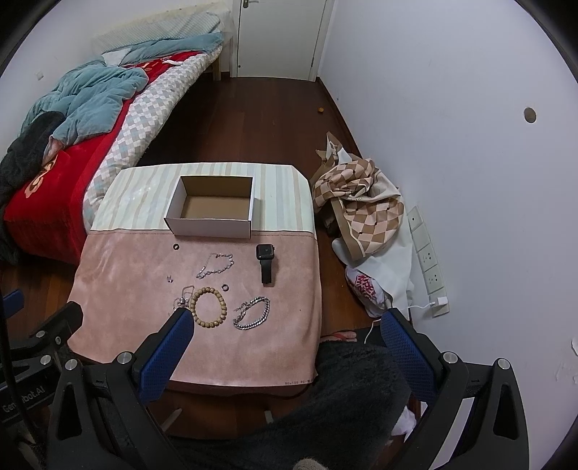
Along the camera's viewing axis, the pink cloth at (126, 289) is 0.38 metres out.
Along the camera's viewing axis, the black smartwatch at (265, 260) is 0.41 metres out.
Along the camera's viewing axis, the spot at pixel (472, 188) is 0.49 metres out.
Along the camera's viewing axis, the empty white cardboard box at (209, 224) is 0.42 metres out.
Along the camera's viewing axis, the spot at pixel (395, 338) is 0.09 metres out.
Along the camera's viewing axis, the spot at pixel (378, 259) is 0.80 metres out.
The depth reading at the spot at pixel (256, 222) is 0.50 metres.
